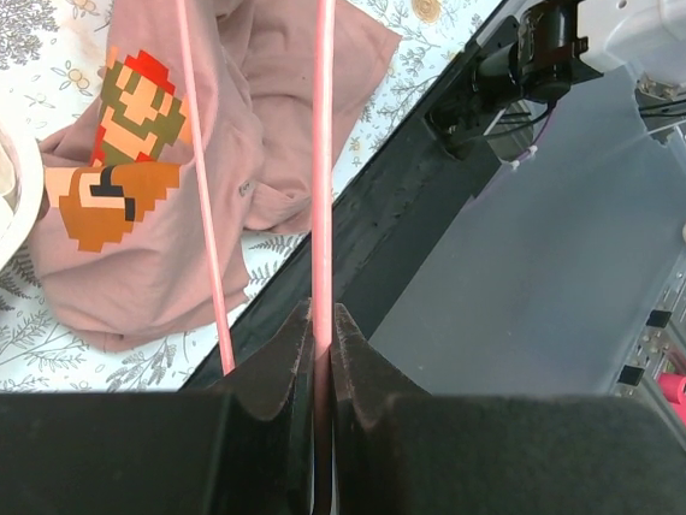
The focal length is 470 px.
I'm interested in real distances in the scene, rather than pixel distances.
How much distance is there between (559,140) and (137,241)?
22.34 inches

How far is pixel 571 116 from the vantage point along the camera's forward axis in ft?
2.137

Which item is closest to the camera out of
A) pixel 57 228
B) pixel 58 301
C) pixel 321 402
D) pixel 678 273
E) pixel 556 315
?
pixel 321 402

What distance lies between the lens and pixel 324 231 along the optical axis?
121 mm

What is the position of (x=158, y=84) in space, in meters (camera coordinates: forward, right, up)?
(0.290, -0.116, 0.108)

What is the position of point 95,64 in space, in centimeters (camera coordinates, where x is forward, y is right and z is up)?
(36.7, -19.8, 15.5)

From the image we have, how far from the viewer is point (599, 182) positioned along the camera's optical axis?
681mm

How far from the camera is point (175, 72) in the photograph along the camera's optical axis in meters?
0.288

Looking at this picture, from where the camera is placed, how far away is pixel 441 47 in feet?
1.773

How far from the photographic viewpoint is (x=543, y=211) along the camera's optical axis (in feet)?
2.048

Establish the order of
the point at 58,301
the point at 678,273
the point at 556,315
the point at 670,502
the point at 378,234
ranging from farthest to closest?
1. the point at 678,273
2. the point at 556,315
3. the point at 378,234
4. the point at 58,301
5. the point at 670,502

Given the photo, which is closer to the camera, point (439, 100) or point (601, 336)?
point (439, 100)

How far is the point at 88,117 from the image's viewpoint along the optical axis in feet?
1.155

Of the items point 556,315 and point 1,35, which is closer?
point 1,35

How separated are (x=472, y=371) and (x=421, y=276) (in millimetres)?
136

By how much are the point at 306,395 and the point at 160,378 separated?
0.358 metres

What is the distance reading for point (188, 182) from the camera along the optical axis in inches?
11.32

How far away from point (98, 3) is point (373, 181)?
29.1 cm

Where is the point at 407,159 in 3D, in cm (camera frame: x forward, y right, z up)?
(51.6, 7.0, 10.7)

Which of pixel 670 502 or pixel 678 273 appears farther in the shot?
pixel 678 273

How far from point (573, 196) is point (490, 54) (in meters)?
0.241

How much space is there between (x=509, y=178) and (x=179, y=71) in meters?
0.436

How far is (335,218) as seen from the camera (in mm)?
474
